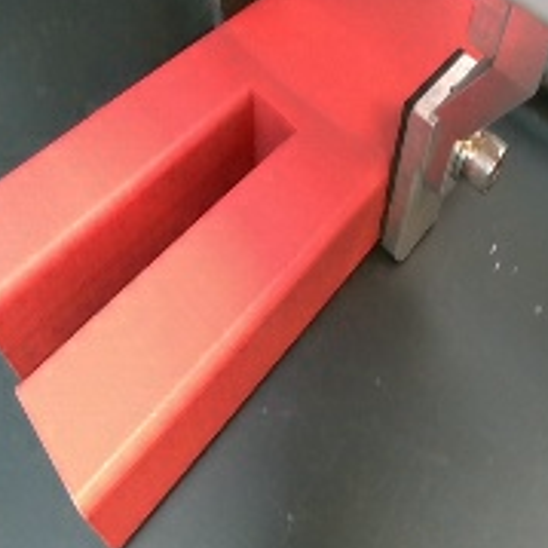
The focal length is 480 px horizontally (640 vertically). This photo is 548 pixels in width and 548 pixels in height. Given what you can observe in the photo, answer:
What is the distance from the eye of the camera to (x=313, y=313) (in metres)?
0.12

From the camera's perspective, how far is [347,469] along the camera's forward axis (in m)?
0.11

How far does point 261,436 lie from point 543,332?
3.01 inches

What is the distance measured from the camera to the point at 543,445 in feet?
0.37

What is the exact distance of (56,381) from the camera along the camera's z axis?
0.10m

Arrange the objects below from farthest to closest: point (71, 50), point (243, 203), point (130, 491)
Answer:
1. point (71, 50)
2. point (243, 203)
3. point (130, 491)

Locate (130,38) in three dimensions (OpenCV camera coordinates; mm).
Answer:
(-46, -56, 150)

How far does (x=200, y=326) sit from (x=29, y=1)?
3.56 inches

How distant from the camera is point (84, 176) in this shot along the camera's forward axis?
0.12 meters

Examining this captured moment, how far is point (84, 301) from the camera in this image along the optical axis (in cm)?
12.3

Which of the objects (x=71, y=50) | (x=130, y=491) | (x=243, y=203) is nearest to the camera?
(x=130, y=491)

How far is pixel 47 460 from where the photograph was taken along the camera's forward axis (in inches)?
4.31

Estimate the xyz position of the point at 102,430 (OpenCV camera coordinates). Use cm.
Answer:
(-3.3, 2.2, 9.4)

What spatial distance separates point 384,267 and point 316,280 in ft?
0.08

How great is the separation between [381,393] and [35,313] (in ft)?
0.27

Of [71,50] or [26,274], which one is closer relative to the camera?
[26,274]

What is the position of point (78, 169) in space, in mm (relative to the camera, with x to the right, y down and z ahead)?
(-49, -19, 119)

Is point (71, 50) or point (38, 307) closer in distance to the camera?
point (38, 307)

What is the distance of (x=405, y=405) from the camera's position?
0.379ft

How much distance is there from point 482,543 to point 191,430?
0.06m

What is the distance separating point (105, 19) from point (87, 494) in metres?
0.11

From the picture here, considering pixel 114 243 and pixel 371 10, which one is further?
pixel 371 10

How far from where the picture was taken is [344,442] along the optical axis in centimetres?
11.2
